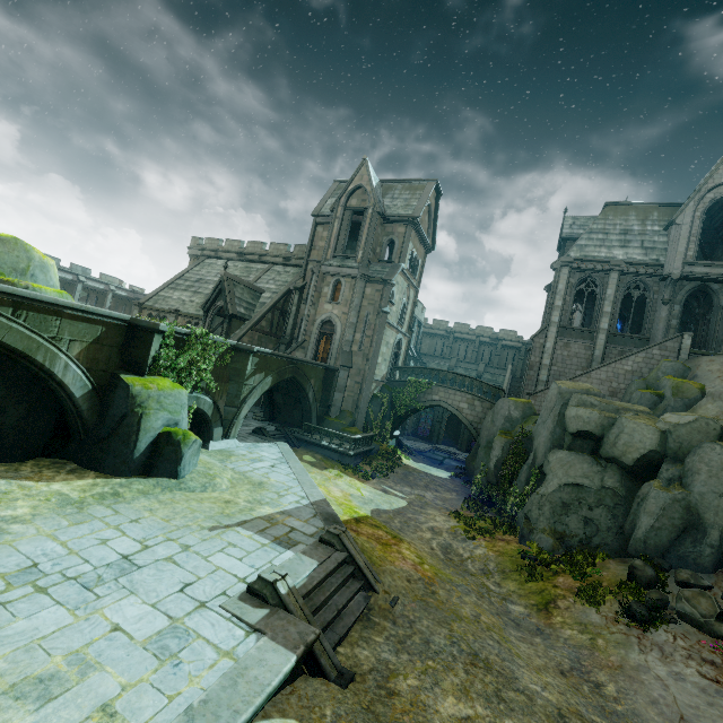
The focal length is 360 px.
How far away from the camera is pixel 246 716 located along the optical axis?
189 inches

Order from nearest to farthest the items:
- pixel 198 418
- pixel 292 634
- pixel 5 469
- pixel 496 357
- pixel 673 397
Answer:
pixel 292 634 < pixel 5 469 < pixel 198 418 < pixel 673 397 < pixel 496 357

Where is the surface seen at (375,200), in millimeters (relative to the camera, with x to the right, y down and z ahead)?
(1104, -12587, 28266)

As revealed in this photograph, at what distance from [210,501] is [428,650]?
283 inches

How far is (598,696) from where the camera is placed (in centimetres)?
852

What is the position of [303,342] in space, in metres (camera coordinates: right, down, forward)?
(-4.68, -1.50, 29.06)

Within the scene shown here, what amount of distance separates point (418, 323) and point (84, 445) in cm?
3859

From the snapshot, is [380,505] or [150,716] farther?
[380,505]

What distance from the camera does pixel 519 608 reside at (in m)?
12.0

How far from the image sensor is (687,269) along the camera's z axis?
25172 mm

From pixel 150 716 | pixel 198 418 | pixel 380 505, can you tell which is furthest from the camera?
pixel 380 505

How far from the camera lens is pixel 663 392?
21125 mm

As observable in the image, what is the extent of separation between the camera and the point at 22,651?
16.5ft

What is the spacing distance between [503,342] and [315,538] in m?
42.8

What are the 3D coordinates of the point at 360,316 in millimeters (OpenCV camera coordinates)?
(-44, -3497, 28328)

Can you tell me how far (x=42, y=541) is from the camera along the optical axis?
745cm

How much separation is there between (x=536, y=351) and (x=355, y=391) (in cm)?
1484

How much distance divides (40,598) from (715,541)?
58.9ft

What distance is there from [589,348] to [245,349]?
2512 cm

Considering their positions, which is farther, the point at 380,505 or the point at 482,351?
the point at 482,351

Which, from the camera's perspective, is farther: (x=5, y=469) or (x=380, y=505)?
(x=380, y=505)

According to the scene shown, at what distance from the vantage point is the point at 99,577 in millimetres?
6793

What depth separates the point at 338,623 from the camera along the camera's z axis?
8008 millimetres
